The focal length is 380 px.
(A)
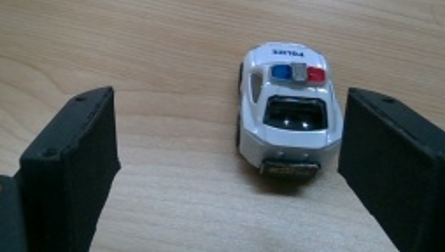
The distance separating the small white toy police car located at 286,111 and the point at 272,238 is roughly 5.0 cm.
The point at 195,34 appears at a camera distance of 20.5 cm.
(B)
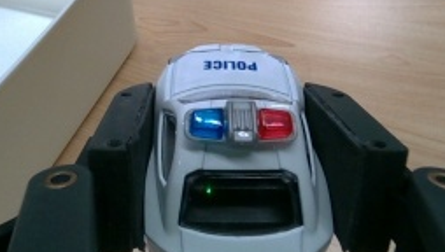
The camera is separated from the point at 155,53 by 29.7 cm.
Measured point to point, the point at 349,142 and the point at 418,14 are 29.6 cm apart.
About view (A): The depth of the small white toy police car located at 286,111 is 14.9 cm.
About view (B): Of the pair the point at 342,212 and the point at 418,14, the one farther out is the point at 418,14.
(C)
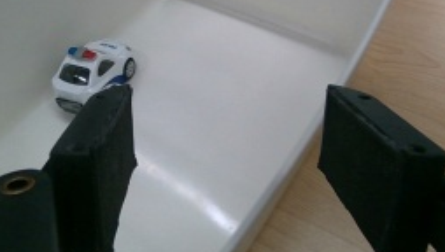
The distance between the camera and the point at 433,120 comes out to 24.9 cm.
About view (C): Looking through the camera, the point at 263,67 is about 27.8 cm away.
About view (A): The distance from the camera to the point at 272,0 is 21.9 cm.
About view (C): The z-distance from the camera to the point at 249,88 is 26.9 cm.
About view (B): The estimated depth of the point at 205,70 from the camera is 8.3 cm.
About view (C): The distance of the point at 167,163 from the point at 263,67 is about 10.0 cm.
